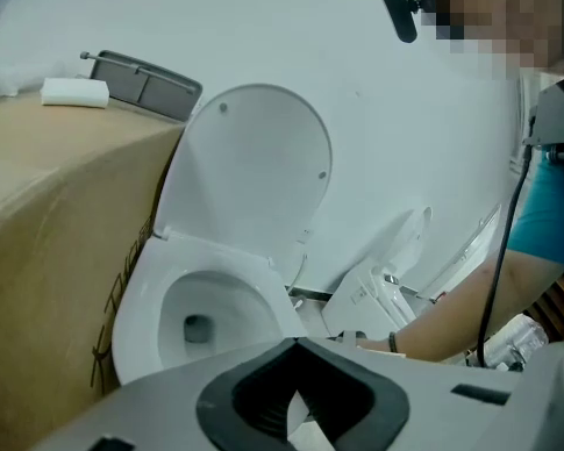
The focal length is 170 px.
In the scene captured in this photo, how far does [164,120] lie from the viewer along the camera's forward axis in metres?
0.29

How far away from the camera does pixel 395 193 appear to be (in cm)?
88.1

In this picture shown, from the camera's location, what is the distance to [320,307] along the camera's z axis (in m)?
1.18

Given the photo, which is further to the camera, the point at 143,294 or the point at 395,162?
the point at 395,162

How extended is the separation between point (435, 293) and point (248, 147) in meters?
4.19

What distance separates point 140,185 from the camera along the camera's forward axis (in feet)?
0.68

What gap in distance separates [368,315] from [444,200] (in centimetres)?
108.5

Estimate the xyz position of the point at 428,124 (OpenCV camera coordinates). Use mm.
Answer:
(734, -551, 691)

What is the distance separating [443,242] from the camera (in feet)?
4.78

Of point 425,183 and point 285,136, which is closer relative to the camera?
point 285,136

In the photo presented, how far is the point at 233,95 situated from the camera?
0.31 metres

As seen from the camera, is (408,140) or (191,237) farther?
(408,140)

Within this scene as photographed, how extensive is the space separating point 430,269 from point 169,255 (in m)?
2.59

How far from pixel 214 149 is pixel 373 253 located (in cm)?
114.9

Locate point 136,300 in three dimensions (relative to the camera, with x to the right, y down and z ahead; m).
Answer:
(-0.266, 0.125, 0.250)

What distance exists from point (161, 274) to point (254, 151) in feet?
1.07

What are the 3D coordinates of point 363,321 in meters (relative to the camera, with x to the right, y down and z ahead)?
(0.480, 0.557, 0.870)

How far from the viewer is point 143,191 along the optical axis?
0.24 m

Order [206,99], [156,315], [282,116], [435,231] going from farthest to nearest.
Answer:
[435,231] → [282,116] → [206,99] → [156,315]

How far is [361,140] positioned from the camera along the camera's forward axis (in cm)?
66.8

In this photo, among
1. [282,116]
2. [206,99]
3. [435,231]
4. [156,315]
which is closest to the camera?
[156,315]

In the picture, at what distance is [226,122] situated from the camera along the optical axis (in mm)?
327

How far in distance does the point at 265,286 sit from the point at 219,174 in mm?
292
